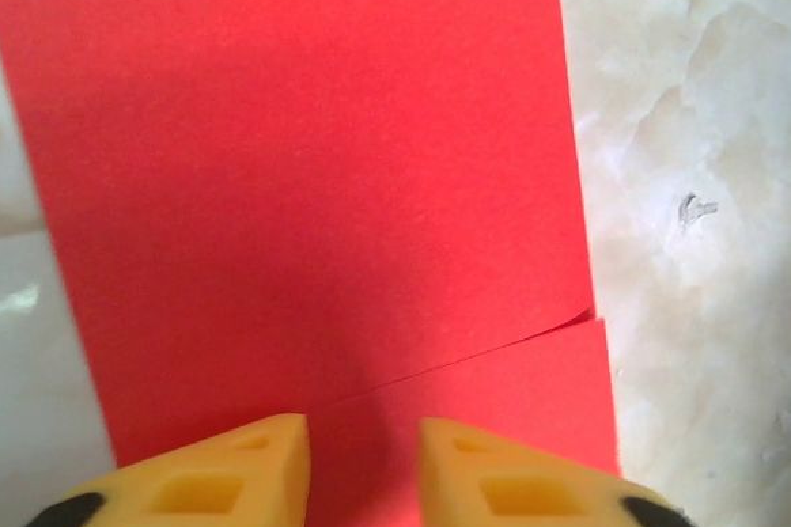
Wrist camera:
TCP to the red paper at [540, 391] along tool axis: 22 mm
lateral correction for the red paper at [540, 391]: right
